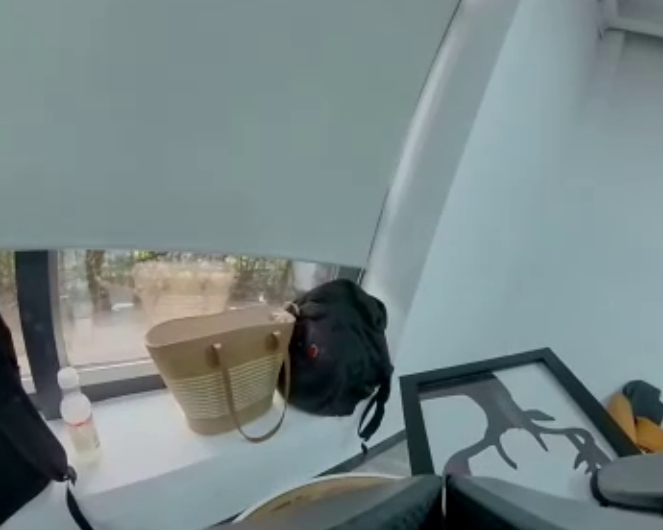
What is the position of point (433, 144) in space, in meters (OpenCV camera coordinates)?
(0.316, -0.420, 0.949)

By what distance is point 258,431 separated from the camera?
2.403ft

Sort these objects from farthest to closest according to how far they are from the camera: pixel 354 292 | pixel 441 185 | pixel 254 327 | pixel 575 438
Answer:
1. pixel 441 185
2. pixel 354 292
3. pixel 254 327
4. pixel 575 438

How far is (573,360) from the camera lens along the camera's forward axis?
4.057 ft

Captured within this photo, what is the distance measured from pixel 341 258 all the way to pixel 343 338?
0.353 metres

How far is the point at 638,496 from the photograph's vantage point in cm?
6.2

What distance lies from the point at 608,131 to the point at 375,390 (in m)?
2.004

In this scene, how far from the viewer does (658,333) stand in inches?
34.98

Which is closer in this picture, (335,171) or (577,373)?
(335,171)

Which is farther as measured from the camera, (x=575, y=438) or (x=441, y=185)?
(x=441, y=185)

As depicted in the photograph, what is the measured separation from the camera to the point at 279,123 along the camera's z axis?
0.768 m

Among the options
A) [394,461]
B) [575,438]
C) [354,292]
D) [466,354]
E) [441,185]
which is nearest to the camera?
[575,438]

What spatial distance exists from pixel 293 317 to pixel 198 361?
26.7 centimetres

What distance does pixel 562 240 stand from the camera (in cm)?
139.2

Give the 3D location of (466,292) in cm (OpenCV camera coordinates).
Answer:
(55.4, 10.3, 113.4)

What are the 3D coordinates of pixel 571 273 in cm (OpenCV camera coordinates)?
(137.0, -1.7, 132.6)

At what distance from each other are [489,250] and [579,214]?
827 mm

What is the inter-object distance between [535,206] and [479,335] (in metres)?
0.777

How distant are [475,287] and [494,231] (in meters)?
0.262

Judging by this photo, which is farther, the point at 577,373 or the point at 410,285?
the point at 577,373

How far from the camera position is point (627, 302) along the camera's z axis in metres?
1.055

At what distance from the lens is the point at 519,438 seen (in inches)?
5.87

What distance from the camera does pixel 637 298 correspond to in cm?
101.7
